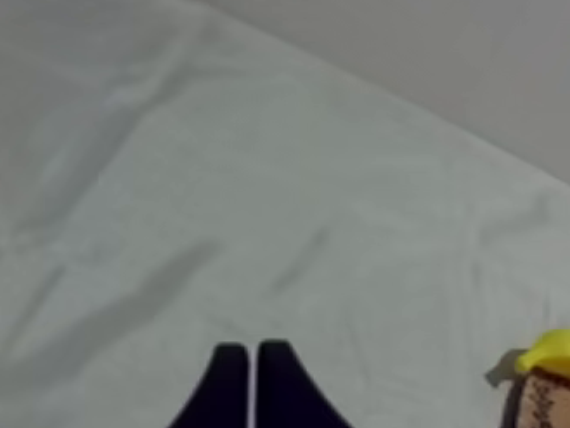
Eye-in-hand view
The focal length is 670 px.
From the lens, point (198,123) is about 51.4 centimeters away.
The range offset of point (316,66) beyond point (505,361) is 21.7 centimeters.
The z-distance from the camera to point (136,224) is 41.2 centimeters.
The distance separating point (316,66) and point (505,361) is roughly 35.2 centimeters.
